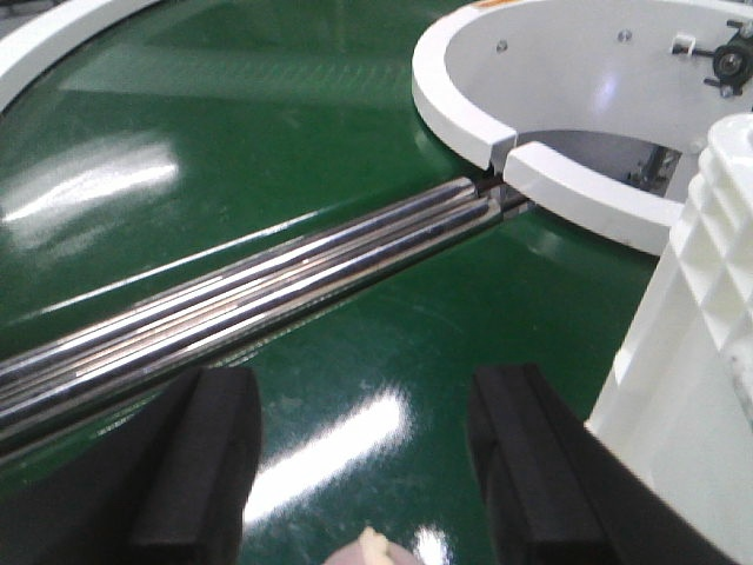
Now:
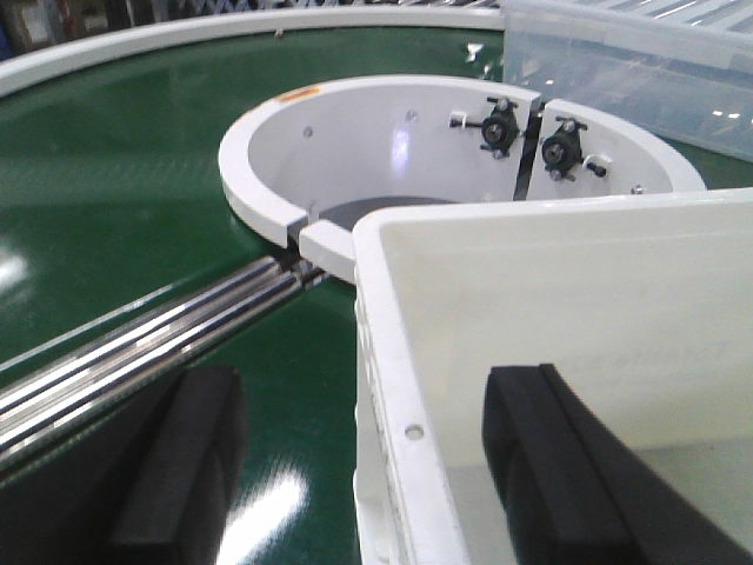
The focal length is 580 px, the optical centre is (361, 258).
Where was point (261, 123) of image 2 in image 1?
[459, 28]
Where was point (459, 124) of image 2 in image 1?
[684, 50]
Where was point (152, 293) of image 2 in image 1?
[337, 203]
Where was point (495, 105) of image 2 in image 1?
[738, 30]
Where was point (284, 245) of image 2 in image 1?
[484, 166]
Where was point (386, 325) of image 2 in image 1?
out of view
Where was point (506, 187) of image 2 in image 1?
hidden
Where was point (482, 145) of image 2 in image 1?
[708, 79]
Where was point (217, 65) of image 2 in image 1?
out of view
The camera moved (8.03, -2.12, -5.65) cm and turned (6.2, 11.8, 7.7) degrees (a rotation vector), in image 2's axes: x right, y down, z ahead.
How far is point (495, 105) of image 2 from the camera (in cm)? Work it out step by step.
In image 1: (738, 30)
Lens distortion: small
Corrected for the turn = (738, 30) rotated by (-6.2, -11.8, -7.7) degrees = (552, 83)
Disparity in x = 552 - 495 = 57 px
Pixels from centre = 552 - 361 = 191 px
Depth = (focal length × move right - pixels from centre × move ahead) / disparity = (580 × 8.03 - 191 × (-5.65)) / 57 = (4657.4 - (-1079.15)) / 57 = 5736.55 / 57 = 100.6 cm
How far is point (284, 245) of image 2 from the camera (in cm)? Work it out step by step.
In image 1: (484, 166)
Lens distortion: small
Corrected for the turn = (484, 166) rotated by (-6.2, -11.8, -7.7) degrees = (353, 224)
Disparity in x = 353 - 284 = 69 px
Pixels from centre = 353 - 361 = -8 px
Depth = (focal length × move right - pixels from centre × move ahead) / disparity = (580 × 8.03 - (-8) × (-5.65)) / 69 = (4657.4 - 45.2) / 69 = 4612.2 / 69 = 66.8 cm
